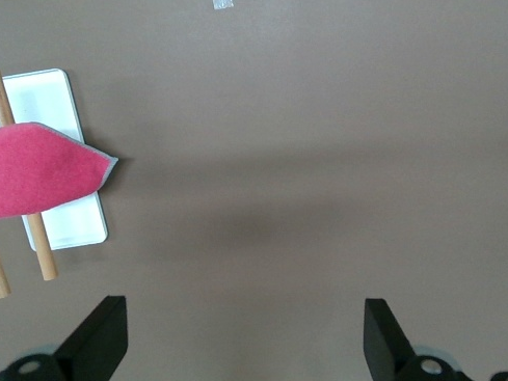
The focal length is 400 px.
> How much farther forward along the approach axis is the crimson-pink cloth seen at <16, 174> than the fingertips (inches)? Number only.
10
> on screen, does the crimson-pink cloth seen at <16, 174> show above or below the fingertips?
above
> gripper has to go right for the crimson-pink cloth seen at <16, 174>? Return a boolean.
false
